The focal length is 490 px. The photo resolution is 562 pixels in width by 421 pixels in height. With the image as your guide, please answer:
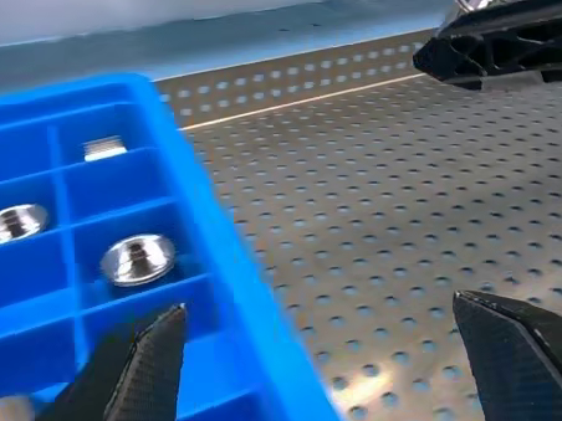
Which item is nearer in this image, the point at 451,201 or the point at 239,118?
the point at 451,201

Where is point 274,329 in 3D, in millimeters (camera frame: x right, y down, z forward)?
(-2, 37, 147)

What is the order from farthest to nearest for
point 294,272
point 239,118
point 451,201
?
point 239,118 > point 451,201 > point 294,272

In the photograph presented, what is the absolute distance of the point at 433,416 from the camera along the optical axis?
19.1cm

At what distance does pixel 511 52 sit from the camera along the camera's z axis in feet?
0.63

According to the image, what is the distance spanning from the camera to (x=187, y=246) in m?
0.23

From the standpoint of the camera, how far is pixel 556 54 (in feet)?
0.61

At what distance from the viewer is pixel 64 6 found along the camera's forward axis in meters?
0.53

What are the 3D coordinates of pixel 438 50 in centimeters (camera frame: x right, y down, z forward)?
(6.5, -6.6, 20.7)

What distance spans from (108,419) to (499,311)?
68 mm

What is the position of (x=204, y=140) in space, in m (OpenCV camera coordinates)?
(-0.058, -0.052, 0.376)

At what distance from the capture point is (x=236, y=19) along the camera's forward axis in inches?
23.07

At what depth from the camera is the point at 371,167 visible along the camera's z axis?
34.0 cm

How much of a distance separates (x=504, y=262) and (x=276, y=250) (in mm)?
123

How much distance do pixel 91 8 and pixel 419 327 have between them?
49.6 cm

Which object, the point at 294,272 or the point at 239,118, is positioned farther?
the point at 239,118

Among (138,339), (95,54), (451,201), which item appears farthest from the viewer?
(95,54)

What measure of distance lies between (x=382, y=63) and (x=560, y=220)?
217mm

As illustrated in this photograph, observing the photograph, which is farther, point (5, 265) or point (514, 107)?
point (514, 107)

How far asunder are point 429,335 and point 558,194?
155 millimetres

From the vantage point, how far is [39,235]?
0.21 m

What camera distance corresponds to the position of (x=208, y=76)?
1.260 feet

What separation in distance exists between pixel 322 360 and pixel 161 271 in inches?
3.21
